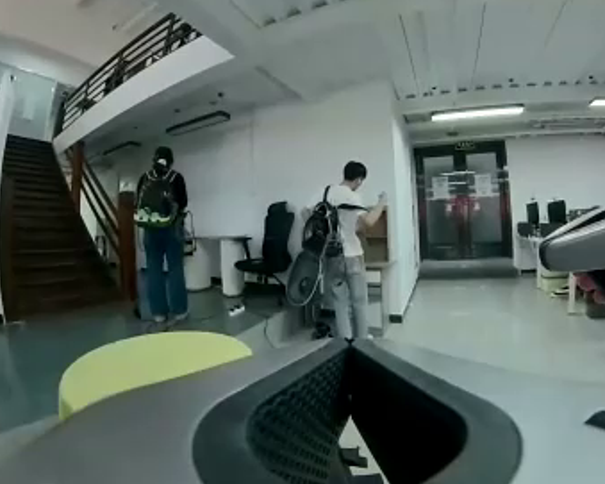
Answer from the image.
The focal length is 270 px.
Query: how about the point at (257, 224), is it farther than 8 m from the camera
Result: no
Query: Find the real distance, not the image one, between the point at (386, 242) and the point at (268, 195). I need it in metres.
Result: Estimated: 1.705 m.
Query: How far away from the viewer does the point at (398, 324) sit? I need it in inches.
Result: Its depth is about 113.3 in.
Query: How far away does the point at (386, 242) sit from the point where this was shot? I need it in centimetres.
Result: That's 278.9 cm.
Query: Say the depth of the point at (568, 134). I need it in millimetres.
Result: I'd say 3297 mm.
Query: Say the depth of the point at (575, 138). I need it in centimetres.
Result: Depth: 322.9 cm.
